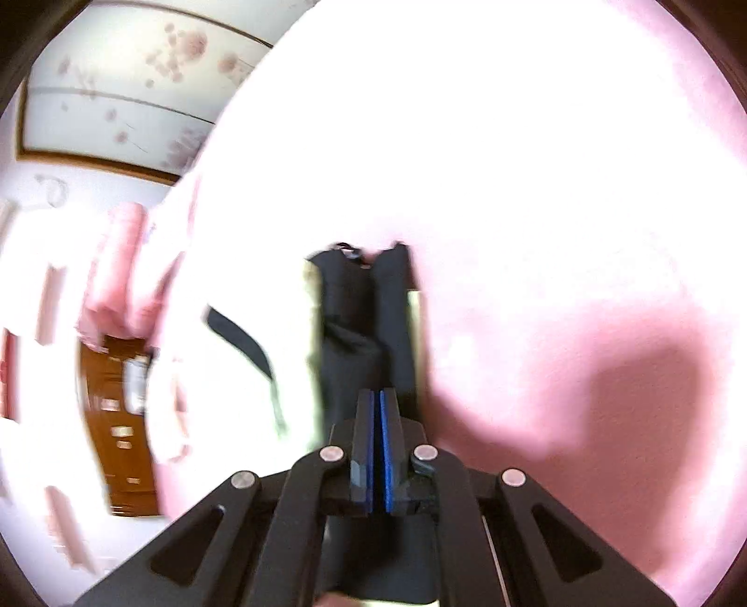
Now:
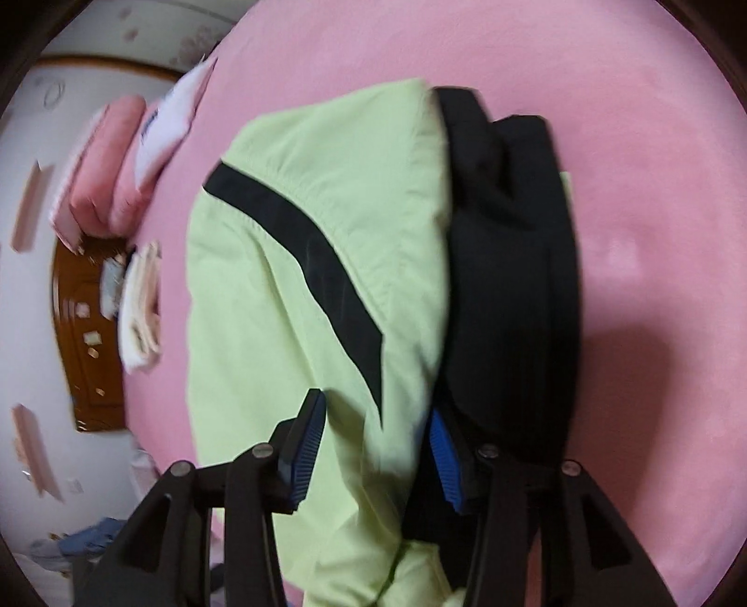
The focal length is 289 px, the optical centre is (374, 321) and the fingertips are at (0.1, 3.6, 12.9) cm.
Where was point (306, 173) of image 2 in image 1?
[260, 325]
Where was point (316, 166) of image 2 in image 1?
[264, 321]
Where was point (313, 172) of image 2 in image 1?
[263, 324]
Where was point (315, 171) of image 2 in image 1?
[264, 324]
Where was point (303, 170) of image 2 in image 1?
[259, 323]
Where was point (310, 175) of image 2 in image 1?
[262, 327]
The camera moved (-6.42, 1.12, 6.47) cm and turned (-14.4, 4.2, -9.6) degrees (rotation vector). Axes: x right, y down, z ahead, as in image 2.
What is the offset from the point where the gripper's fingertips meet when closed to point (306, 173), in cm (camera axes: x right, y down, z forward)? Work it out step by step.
Same point in image 1: (260, 325)
Lens distortion: large, but it has little effect on this depth
Corrected for the turn = (260, 325) rotated by (14.4, -4.2, 9.6) degrees = (237, 228)
Disparity in x = 237 − 306 = -69 px
Pixels from centre = 237 − 374 = -137 px
Depth = (focal length × move right − pixels from centre × move ahead) ÷ disparity = (289 × (-6.42) − (-137) × 6.47) ÷ (-69) = (-1855.38 − (-886.39)) ÷ (-69) = -968.99 ÷ (-69) = 14.0 cm
Right of the camera ≈ -3.7 cm
Down from the camera ≈ -8.1 cm
Offset = (right, down, depth) − fingertips = (-3.7, -8.1, 14.0) − (0.1, 3.6, 12.9) = (-3.8, -11.7, 1.1) cm
Is that point where the fingertips would close? no
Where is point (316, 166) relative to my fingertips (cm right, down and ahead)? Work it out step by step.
Same point in image 1: (264, 321)
Lens distortion: large, but it has little effect on this depth
Corrected for the turn = (264, 321) rotated by (14.4, -4.2, 9.6) degrees = (242, 224)
Disparity in x = 242 − 316 = -74 px
Pixels from centre = 242 − 374 = -132 px
Depth = (focal length × move right − pixels from centre × move ahead) ÷ disparity = (289 × (-6.42) − (-132) × 6.47) ÷ (-74) = (-1855.38 − (-854.04)) ÷ (-74) = -1001.34 ÷ (-74) = 13.5 cm
Right of the camera ≈ -3.1 cm
Down from the camera ≈ -8.2 cm
Offset = (right, down, depth) − fingertips = (-3.1, -8.2, 13.5) − (0.1, 3.6, 12.9) = (-3.2, -11.8, 0.6) cm
Is that point where the fingertips would close? no
